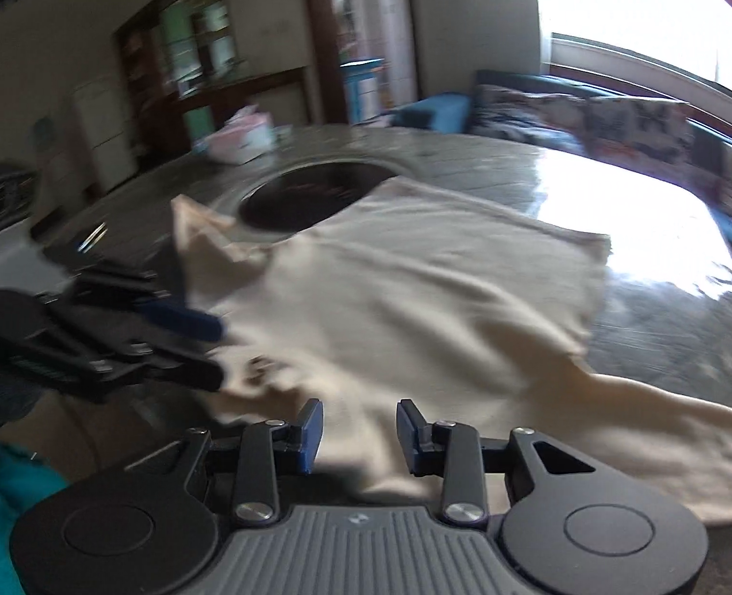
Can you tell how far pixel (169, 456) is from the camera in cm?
approximately 7.0 centimeters
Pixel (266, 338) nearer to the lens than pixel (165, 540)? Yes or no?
no
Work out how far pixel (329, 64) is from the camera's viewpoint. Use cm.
approximately 230.7 centimeters
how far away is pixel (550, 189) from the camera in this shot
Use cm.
approximately 42.0 centimeters
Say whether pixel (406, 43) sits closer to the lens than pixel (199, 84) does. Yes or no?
no
